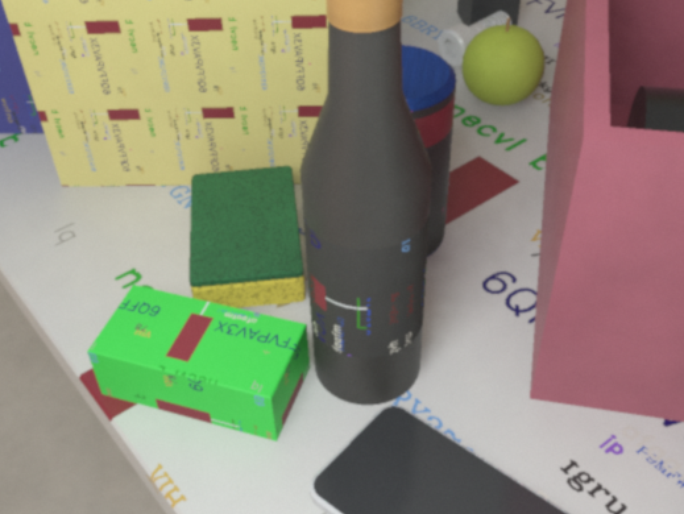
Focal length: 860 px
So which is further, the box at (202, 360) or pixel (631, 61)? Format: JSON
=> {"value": "pixel (631, 61)"}
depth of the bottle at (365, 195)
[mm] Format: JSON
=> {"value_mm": 369}
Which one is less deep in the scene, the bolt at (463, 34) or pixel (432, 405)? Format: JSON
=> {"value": "pixel (432, 405)"}
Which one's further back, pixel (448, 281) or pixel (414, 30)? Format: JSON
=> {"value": "pixel (414, 30)"}
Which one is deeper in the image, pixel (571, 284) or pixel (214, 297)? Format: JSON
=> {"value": "pixel (214, 297)"}
